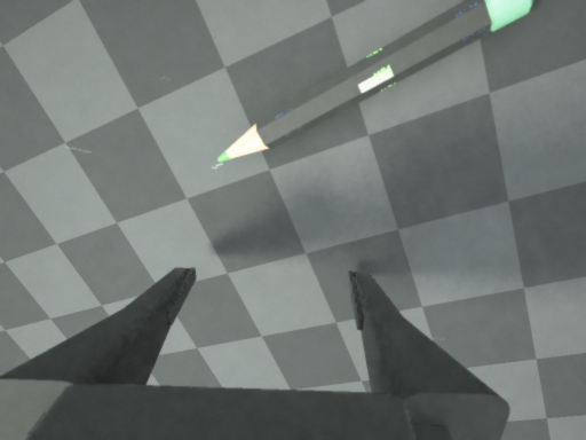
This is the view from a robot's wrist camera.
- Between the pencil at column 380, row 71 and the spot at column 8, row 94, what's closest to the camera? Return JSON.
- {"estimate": "pencil at column 380, row 71"}
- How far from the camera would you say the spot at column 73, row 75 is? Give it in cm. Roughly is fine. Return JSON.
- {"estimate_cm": 13}
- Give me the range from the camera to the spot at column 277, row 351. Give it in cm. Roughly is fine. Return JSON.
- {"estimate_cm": 17}
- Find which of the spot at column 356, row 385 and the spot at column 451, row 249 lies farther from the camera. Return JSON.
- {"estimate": "spot at column 356, row 385"}
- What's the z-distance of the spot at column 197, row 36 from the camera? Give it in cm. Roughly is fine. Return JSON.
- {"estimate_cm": 12}
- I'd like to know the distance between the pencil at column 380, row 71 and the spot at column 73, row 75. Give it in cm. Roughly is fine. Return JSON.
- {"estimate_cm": 11}
